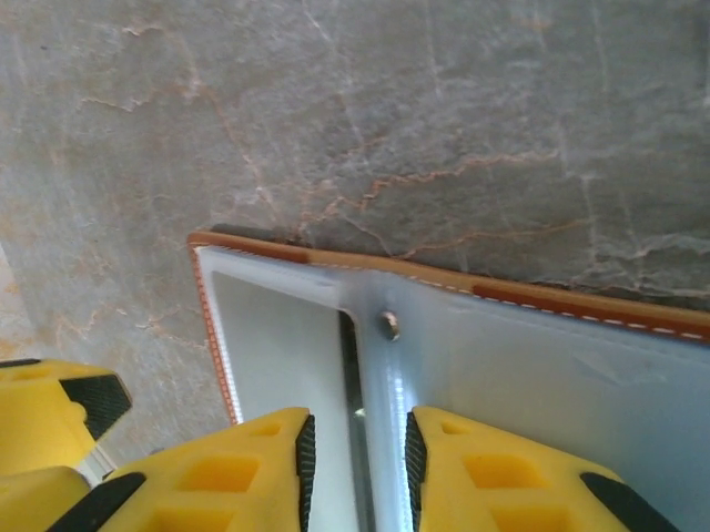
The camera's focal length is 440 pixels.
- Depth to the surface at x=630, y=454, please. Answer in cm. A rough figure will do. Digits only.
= 7
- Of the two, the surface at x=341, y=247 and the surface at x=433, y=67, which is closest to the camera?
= surface at x=433, y=67
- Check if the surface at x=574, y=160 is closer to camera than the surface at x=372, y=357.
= yes
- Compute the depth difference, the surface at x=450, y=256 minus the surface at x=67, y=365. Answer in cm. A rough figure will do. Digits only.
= -7
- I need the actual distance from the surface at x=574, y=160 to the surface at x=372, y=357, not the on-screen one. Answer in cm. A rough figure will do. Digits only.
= 5
